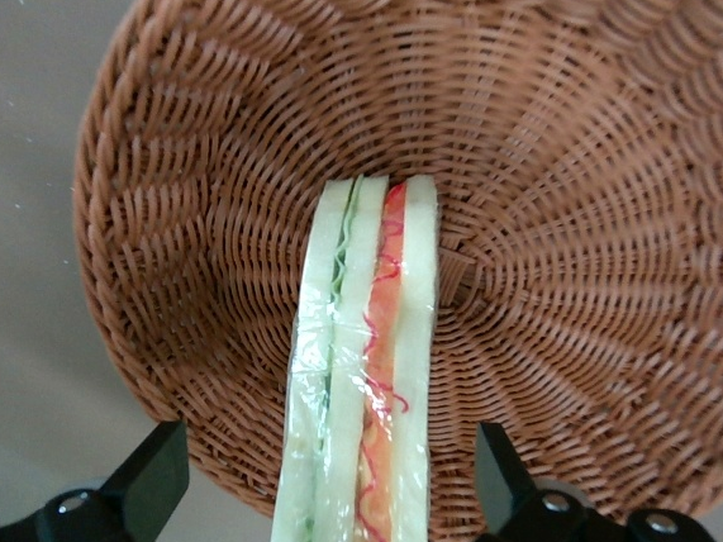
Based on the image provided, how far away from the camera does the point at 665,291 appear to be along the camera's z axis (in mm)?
214

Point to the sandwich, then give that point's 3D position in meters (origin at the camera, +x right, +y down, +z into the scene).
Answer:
(362, 380), at (0.000, 0.037, 0.167)

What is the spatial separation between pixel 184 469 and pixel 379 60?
162 mm

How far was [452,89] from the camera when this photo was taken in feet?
0.640

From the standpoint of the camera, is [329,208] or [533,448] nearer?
[329,208]

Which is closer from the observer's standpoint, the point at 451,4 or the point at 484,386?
the point at 451,4

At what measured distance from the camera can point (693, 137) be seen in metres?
0.184

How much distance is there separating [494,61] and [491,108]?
0.057ft

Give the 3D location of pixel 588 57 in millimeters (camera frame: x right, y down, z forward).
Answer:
(85, -80, 182)

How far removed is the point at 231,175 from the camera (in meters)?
0.224

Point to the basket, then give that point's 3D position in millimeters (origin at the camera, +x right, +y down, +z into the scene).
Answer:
(571, 214), at (88, -24, 204)

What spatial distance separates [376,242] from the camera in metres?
0.183

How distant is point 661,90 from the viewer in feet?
0.590

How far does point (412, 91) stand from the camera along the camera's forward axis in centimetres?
19.6

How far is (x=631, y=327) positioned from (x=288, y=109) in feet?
0.596

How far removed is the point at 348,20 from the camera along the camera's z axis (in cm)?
19.2

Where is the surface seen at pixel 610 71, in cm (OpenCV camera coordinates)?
(9.5, -7.6, 18.4)

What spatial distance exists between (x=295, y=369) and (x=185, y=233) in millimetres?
100

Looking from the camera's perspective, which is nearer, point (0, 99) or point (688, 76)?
point (688, 76)
